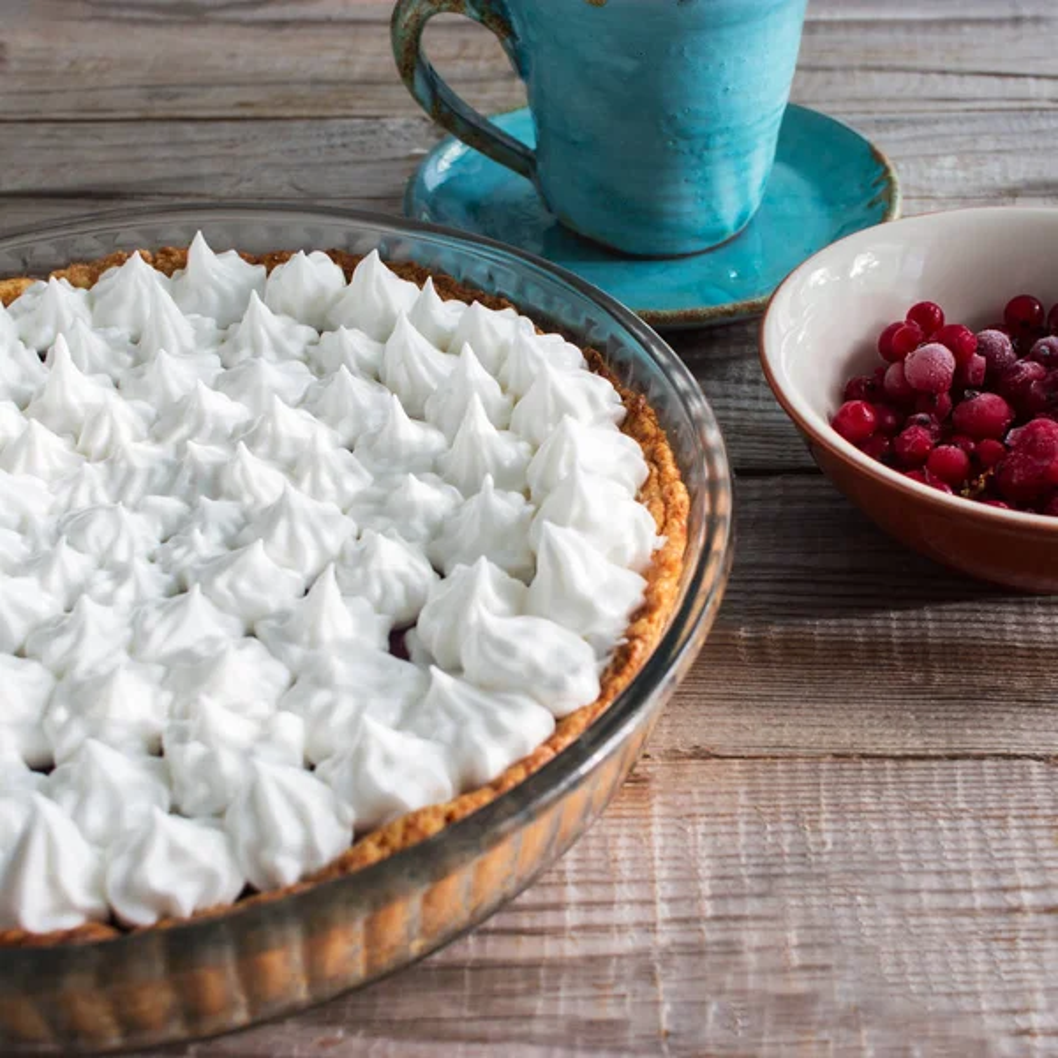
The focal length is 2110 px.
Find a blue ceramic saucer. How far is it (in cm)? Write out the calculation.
Location: (679, 286)
Endpoints: (411, 216), (898, 212)
Apparent size = √((898 - 411)² + (216 - 212)²) = 487 px
Actual size ≈ 14.8 cm
Depth = focal length · actual size / apparent size = 2110 · 14.8 / 487 = 64.1 cm
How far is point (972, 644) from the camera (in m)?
0.514
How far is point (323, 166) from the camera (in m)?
0.703
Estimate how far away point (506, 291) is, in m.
0.565
